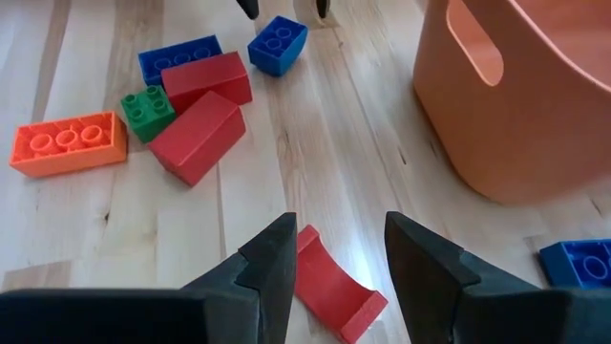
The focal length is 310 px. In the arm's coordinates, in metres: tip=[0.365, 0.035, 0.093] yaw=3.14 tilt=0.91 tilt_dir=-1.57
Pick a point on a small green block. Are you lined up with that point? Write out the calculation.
Small green block: at (147, 106)
Where the gripper would land if it went straight down: (325, 282)
Gap right in the picture ≈ -0.131 m
Gap up in the picture ≈ 0.121 m
Picture right, in the arm's axes = (cos(yaw), sin(yaw)) = (cos(3.14), sin(3.14)) = (-1.000, 0.002)
Picture up, in the arm's axes = (-sin(yaw), cos(yaw)) = (-0.002, -1.000)
Move = gap right × picture right + gap up × picture up = -0.131 × (-1.000, 0.002) + 0.121 × (-0.002, -1.000) = (0.131, -0.121) m
New position = tip + move = (0.365, 0.035) + (0.131, -0.121) = (0.496, -0.086) m
Length of the move = √(0.131² + (-0.121)²) = 0.178 m
Lined up (within 0.02 m)? 0.178 ≥ 0.02, so no
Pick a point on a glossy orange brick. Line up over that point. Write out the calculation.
Glossy orange brick: at (69, 144)
Where the gripper would land if it went straight down: (325, 282)
Gap right in the picture ≈ -0.172 m
Gap up in the picture ≈ 0.083 m
Picture right, in the arm's axes = (cos(yaw), sin(yaw)) = (cos(3.14), sin(3.14)) = (-1.000, 0.002)
Picture up, in the arm's axes = (-sin(yaw), cos(yaw)) = (-0.002, -1.000)
Move = gap right × picture right + gap up × picture up = -0.172 × (-1.000, 0.002) + 0.083 × (-0.002, -1.000) = (0.172, -0.083) m
New position = tip + move = (0.365, 0.035) + (0.172, -0.083) = (0.537, -0.048) m
Length of the move = √(0.172² + (-0.083)²) = 0.191 m
Lined up already (within 0.02 m)? 0.191 ≥ 0.02, so no
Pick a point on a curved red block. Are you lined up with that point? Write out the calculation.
Curved red block: at (347, 306)
Where the gripper would land if it went straight down: (325, 282)
Gap right in the picture ≈ 0.011 m
Gap up in the picture ≈ -0.014 m
Picture right, in the arm's axes = (cos(yaw), sin(yaw)) = (cos(3.14), sin(3.14)) = (-1.000, 0.002)
Picture up, in the arm's axes = (-sin(yaw), cos(yaw)) = (-0.002, -1.000)
Move = gap right × picture right + gap up × picture up = 0.011 × (-1.000, 0.002) + (-0.014) × (-0.002, -1.000) = (-0.011, 0.014) m
New position = tip + move = (0.365, 0.035) + (-0.011, 0.014) = (0.354, 0.049) m
Length of the move = √((-0.011)² + 0.014²) = 0.018 m
Lined up (within 0.02 m)? 0.018 < 0.02, so yes
